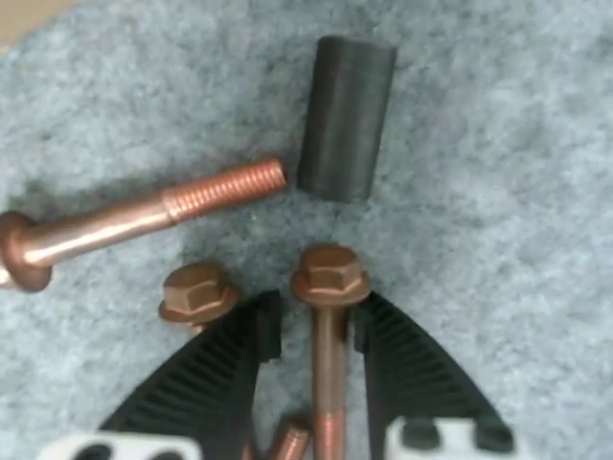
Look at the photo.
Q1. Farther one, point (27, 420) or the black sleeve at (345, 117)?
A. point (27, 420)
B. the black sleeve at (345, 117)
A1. A.

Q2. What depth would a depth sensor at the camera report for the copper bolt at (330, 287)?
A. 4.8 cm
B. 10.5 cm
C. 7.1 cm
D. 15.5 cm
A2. B.

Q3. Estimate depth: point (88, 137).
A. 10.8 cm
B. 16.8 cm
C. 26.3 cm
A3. A.

